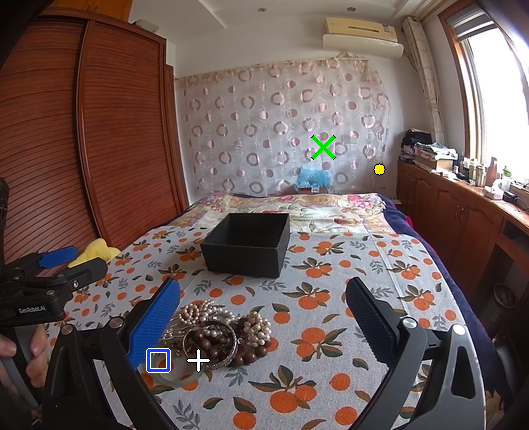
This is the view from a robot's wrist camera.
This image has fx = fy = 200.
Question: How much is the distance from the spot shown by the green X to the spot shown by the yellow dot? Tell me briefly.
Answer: It's about 2.2 feet.

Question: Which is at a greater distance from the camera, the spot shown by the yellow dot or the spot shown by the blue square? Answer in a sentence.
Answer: The more distant is the spot shown by the yellow dot.

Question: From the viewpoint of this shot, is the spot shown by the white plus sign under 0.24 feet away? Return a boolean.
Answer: False

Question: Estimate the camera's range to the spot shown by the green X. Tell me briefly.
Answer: Roughly 6.4 feet.

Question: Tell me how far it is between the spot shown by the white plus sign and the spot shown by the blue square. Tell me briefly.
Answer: The distance is about 0.2 feet.

